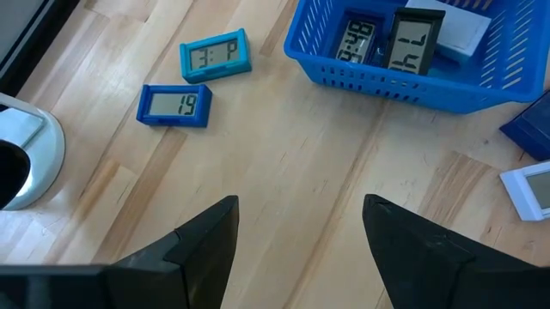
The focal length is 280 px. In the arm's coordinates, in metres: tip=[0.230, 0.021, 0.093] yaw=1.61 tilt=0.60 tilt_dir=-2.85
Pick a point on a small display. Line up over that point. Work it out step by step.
Small display: at (417, 21)
Where the gripper would land: (315, 213)
Gap right in the image ≈ 0.081 m
Gap up in the image ≈ 0.138 m
Image right, in the arm's axes = (cos(yaw), sin(yaw)) = (cos(1.61), sin(1.61)) = (-0.039, 0.999)
Image up, in the arm's axes = (-sin(yaw), cos(yaw)) = (-0.999, -0.039)
Move = gap right × image right + gap up × image up = 0.081 × (-0.039, 0.999) + 0.138 × (-0.999, -0.039) = (-0.141, 0.076) m
Goal = tip + move = (0.230, 0.021) + (-0.141, 0.076) = (0.089, 0.097) m
Distance to move = √((-0.141)² + 0.076²) = 0.160 m
Lined up already (within 0.02 m)? 0.160 ≥ 0.02, so no
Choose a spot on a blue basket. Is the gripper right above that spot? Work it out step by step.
Blue basket: at (499, 78)
Where the gripper would land: (315, 213)
Gap right in the image ≈ 0.130 m
Gap up in the image ≈ 0.089 m
Image right, in the arm's axes = (cos(yaw), sin(yaw)) = (cos(1.61), sin(1.61)) = (-0.039, 0.999)
Image up, in the arm's axes = (-sin(yaw), cos(yaw)) = (-0.999, -0.039)
Move = gap right × image right + gap up × image up = 0.130 × (-0.039, 0.999) + 0.089 × (-0.999, -0.039) = (-0.094, 0.126) m
Goal = tip + move = (0.230, 0.021) + (-0.094, 0.126) = (0.136, 0.147) m
Distance to move = √((-0.094)² + 0.126²) = 0.157 m
Lined up (within 0.02 m)? 0.157 ≥ 0.02, so no
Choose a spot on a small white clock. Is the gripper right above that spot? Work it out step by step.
Small white clock: at (526, 180)
Where the gripper would land: (315, 213)
Gap right in the image ≈ 0.141 m
Gap up in the image ≈ 0.019 m
Image right, in the arm's axes = (cos(yaw), sin(yaw)) = (cos(1.61), sin(1.61)) = (-0.039, 0.999)
Image up, in the arm's axes = (-sin(yaw), cos(yaw)) = (-0.999, -0.039)
Move = gap right × image right + gap up × image up = 0.141 × (-0.039, 0.999) + 0.019 × (-0.999, -0.039) = (-0.024, 0.140) m
Goal = tip + move = (0.230, 0.021) + (-0.024, 0.140) = (0.206, 0.161) m
Distance to move = √((-0.024)² + 0.140²) = 0.142 m
Lined up (within 0.02 m)? 0.142 ≥ 0.02, so no
